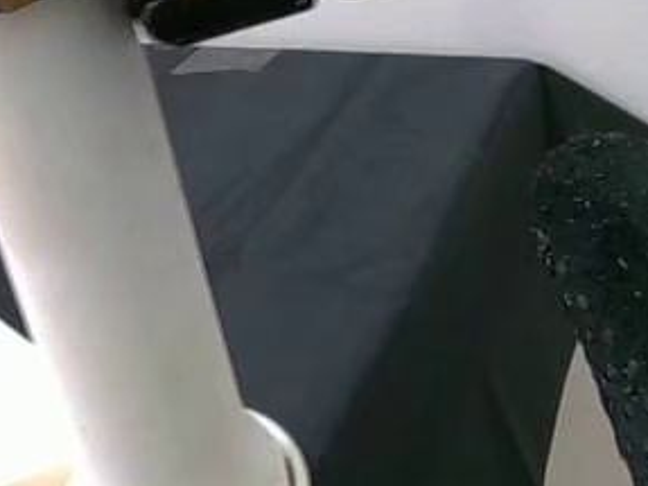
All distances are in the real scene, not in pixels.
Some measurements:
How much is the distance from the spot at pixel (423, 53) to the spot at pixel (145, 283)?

around 0.420m

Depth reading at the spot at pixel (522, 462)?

around 0.497m

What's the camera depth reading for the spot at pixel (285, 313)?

around 0.380m

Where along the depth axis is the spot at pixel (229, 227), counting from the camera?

around 0.440m

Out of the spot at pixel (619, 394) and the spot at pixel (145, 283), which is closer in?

the spot at pixel (619, 394)

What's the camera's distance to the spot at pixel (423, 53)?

around 0.576m

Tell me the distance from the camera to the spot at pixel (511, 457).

around 0.484m

